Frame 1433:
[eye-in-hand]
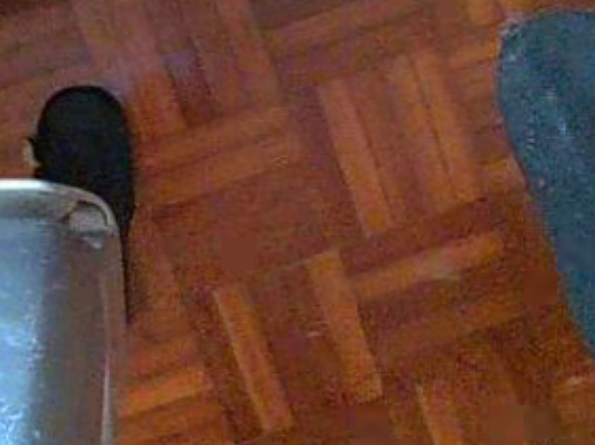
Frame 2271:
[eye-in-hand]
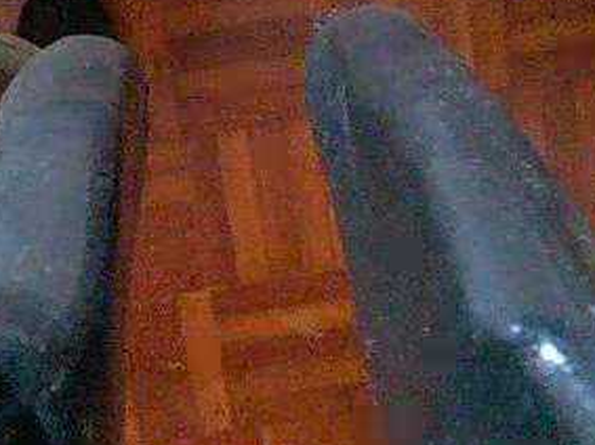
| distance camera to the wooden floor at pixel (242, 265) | 69cm. |
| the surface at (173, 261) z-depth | 68cm. |
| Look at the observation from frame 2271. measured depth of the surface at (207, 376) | 71cm. |
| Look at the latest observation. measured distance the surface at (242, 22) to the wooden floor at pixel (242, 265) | 19cm. |
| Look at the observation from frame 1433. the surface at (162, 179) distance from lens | 65cm. |
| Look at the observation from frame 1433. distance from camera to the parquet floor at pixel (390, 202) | 67cm. |
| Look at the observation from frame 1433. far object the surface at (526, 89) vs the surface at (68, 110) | The surface at (68, 110). |
